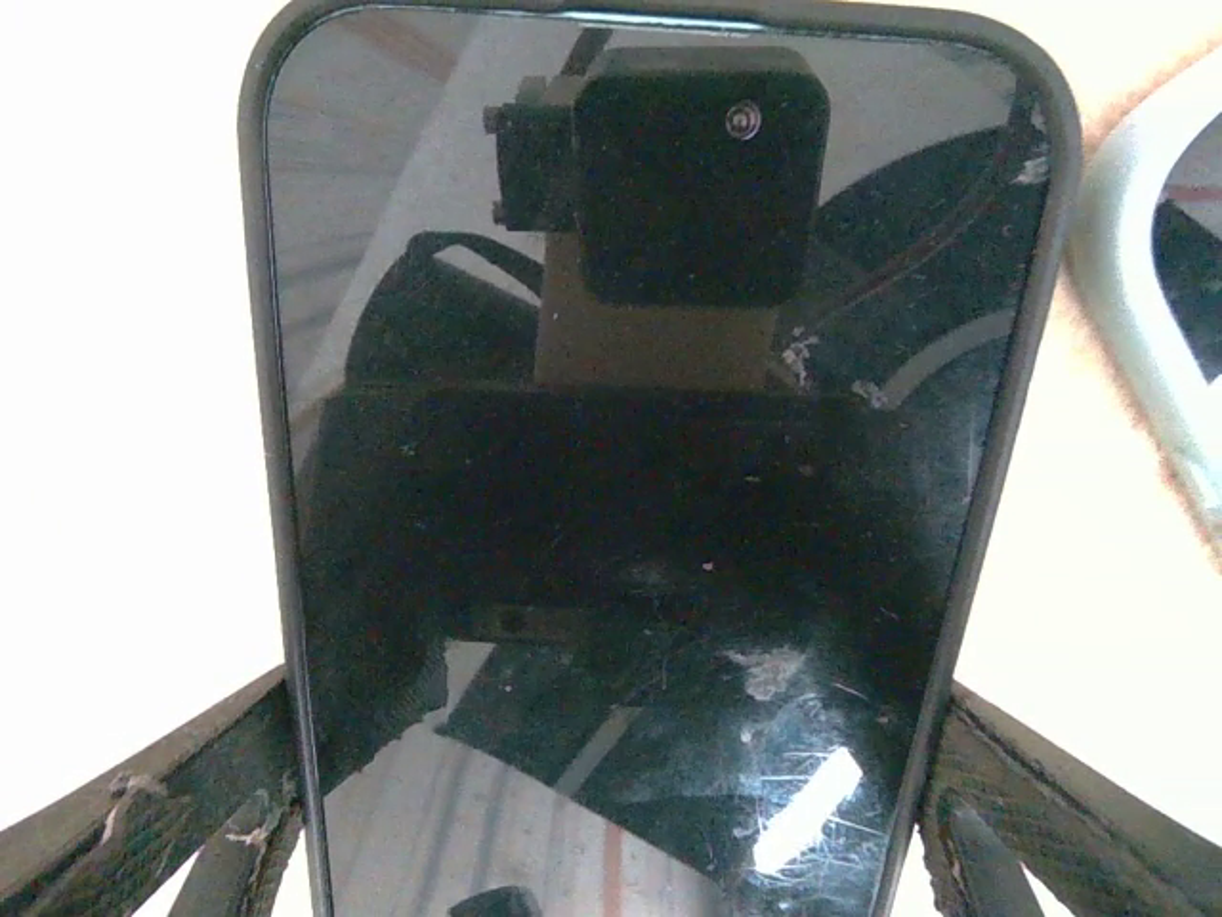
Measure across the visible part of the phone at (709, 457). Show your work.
Actual span ≈ 7.3 cm
Opposite edges: (267, 459), (1006, 456)
Span in the image = √((1006 - 267)² + (459 - 456)²) = 739 px
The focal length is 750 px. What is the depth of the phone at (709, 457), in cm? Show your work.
Depth = focal length × actual span / span in the image = 750 × 7.3 / 739 = 7.4 cm
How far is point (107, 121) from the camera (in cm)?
7.6
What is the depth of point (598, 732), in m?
0.09
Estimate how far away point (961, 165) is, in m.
0.07
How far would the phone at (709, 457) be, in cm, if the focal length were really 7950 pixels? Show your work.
Depth = focal length × actual span / span in the image = 7950 × 7.3 / 739 = 78.5 cm
